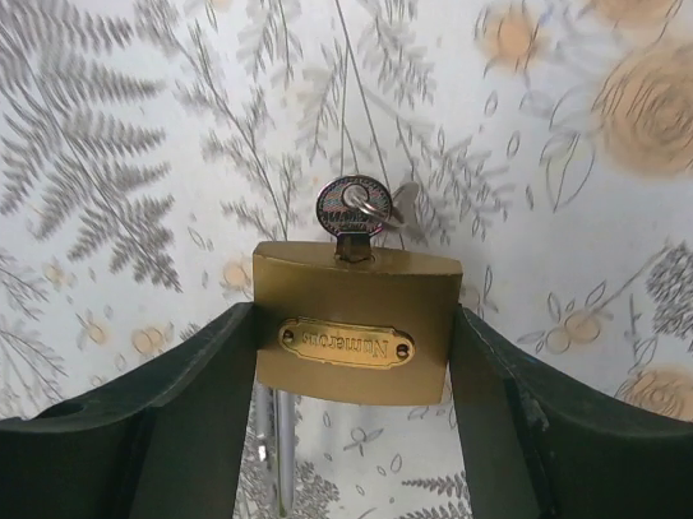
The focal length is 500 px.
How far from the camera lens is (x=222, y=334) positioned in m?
0.116

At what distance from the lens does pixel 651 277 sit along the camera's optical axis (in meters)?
0.169

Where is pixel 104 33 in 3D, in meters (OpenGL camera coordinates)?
(-0.091, 0.085, -0.187)

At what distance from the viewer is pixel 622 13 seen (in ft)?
0.485

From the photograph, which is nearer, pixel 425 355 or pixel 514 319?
pixel 425 355

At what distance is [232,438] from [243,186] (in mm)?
105

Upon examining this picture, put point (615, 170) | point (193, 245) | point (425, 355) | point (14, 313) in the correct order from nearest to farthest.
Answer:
point (425, 355) → point (615, 170) → point (193, 245) → point (14, 313)

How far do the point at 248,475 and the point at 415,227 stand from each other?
0.145 meters

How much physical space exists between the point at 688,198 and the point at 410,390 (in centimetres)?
11.0

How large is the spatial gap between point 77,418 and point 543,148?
0.152 meters

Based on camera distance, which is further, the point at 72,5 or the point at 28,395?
the point at 28,395

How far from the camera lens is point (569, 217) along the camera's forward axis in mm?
169

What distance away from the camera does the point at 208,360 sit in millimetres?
100

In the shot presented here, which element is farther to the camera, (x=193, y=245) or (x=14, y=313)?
(x=14, y=313)

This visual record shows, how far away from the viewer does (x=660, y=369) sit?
0.582 feet

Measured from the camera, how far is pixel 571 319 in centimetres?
18.0

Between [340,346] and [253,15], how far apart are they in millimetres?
118

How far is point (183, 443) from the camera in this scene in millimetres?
84

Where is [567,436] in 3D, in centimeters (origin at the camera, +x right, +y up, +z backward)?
(2.8, -2.3, -6.3)

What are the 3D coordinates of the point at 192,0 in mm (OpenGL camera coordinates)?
(-54, 91, -176)

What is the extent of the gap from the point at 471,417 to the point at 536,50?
0.115 meters

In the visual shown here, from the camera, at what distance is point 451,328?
13.5cm

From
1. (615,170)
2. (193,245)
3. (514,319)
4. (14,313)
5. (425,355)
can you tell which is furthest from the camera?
(14,313)
